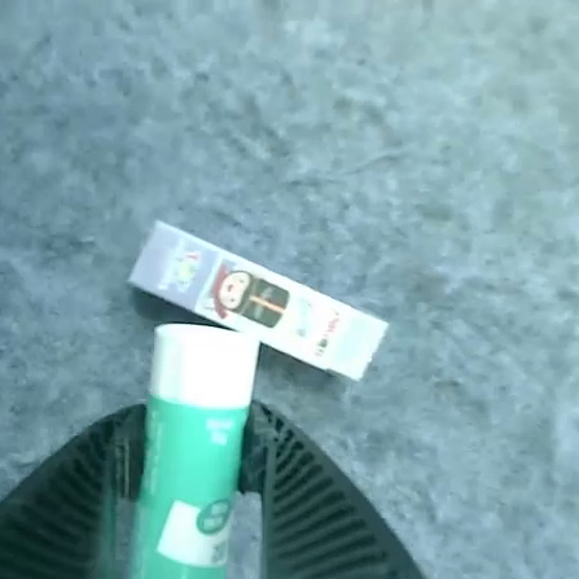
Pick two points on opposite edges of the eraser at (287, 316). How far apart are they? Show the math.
Real span ≈ 5.9 cm
Endpoints: (141, 251), (373, 354)
Span in the image = √((373 - 141)² + (354 - 251)²) = 254 px
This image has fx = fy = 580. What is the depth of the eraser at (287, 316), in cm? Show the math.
Distance from the camera = focal length × real span / span in the image = 580 × 5.9 / 254 = 13.5 cm
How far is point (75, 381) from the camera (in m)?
0.154
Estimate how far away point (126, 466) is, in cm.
10.9
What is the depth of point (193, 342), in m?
0.109
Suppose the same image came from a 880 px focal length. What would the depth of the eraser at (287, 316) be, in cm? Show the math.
Distance from the camera = focal length × real span / span in the image = 880 × 5.9 / 254 = 20.4 cm
